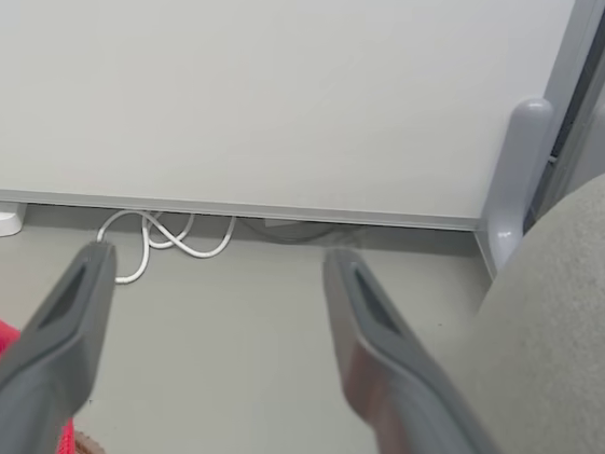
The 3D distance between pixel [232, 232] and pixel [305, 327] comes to 202 millimeters.
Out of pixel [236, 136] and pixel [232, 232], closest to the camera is pixel [236, 136].
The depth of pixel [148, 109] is 623 millimeters.
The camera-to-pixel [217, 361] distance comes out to 606 millimeters.
